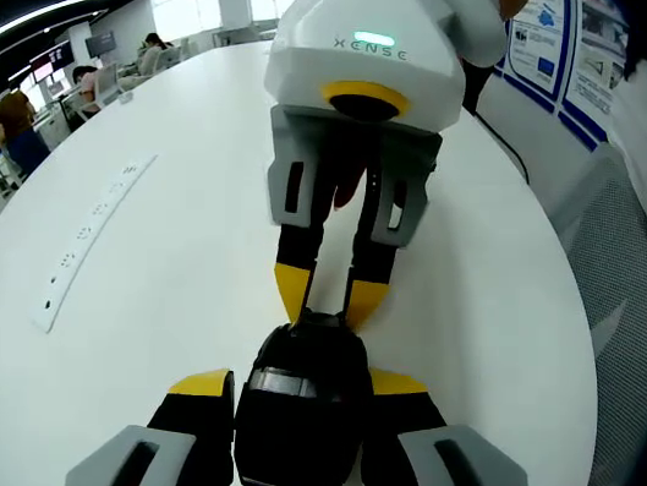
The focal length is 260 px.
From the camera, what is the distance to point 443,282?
19.2 centimetres

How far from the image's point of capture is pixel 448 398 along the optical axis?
0.135m

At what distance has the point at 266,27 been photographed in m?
3.395

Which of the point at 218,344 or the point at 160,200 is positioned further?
the point at 160,200

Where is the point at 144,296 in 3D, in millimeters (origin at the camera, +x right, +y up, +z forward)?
(-147, -45, 175)

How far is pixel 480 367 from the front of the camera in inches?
5.77

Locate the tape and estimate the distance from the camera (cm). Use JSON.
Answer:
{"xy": [301, 405], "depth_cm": 6.7}

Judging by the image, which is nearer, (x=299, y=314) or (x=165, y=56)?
(x=299, y=314)

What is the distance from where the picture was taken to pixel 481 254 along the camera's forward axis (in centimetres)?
21.1

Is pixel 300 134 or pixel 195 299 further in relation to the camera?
pixel 195 299

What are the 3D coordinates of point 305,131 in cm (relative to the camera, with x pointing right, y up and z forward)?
(-0.9, 5.6, 12.1)

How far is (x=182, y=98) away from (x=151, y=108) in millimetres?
92

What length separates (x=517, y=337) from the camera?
0.158m

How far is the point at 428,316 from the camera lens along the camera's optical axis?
0.174m

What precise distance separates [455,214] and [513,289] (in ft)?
0.316

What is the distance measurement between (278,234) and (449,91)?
182mm

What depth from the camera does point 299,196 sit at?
5.24 inches

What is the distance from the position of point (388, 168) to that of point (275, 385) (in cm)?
10.8
